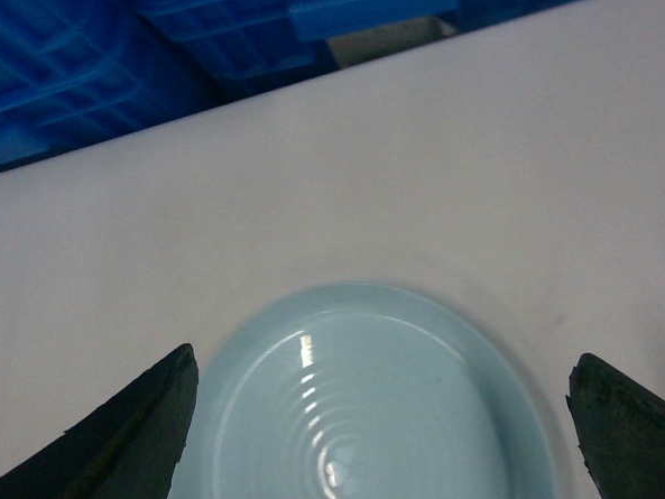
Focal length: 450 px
Pixel (x=408, y=358) is how far from the camera? (Unit: centimetres) Answer: 23.2 centimetres.
Can you measure pixel (x=408, y=358) to the blue tray near (x=368, y=412)? (Unit: centimetres) Answer: 3.5 centimetres.
how far between pixel (x=49, y=58) and pixel (x=19, y=253)
(Unit: centimetres) Answer: 15.9 centimetres.
Judging from the image, how far is pixel (x=525, y=126) from pixel (x=200, y=278)? (Unit: centimetres) Answer: 22.2 centimetres.
the camera and the blue tray near (x=368, y=412) more than 12 centimetres apart? Reply YES or NO. Answer: YES.
Can you tell if pixel (x=49, y=58) is closer to the camera than pixel (x=19, y=253)? Reply YES or NO. Answer: YES.
